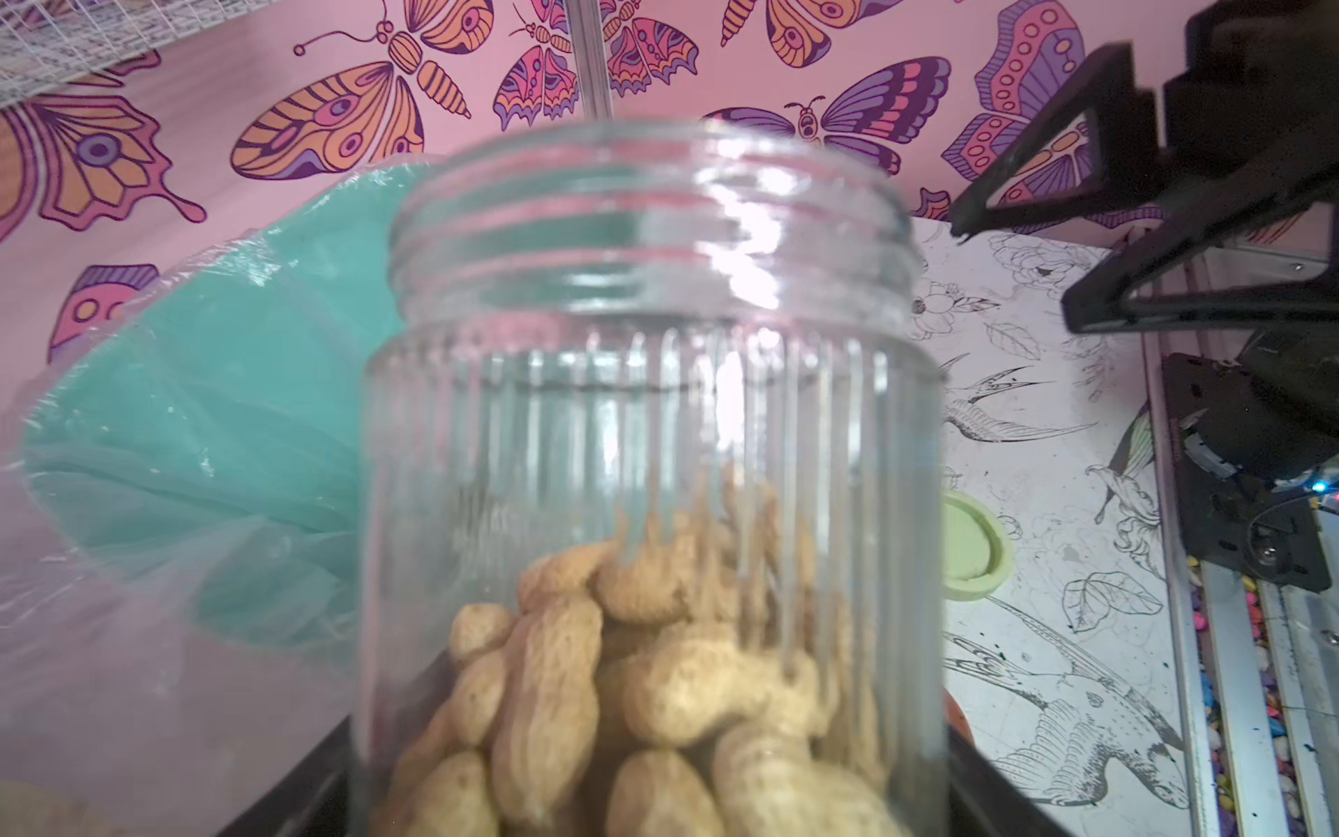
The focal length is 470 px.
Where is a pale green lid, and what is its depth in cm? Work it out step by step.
Location: (978, 547)
Opposite edges: (977, 501), (977, 598)
Size in the image = 598 - 501 = 97 px
Physical size ≈ 7.1 cm
Depth = focal length * physical size / size in the image = 470 * 7.1 / 97 = 34.4 cm
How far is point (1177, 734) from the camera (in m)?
0.287
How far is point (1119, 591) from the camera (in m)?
0.335
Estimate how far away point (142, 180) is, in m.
0.356
